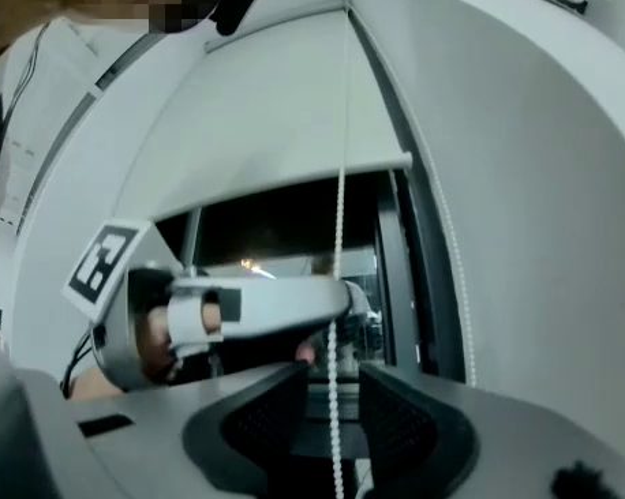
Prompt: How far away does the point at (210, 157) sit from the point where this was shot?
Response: Somewhere near 15 inches.

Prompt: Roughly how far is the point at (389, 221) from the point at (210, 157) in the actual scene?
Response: approx 14 inches

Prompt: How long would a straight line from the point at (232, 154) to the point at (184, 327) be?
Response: About 14 inches.

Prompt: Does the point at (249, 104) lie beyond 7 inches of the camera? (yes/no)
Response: Yes.

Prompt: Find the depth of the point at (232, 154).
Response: I'd say 15 inches.

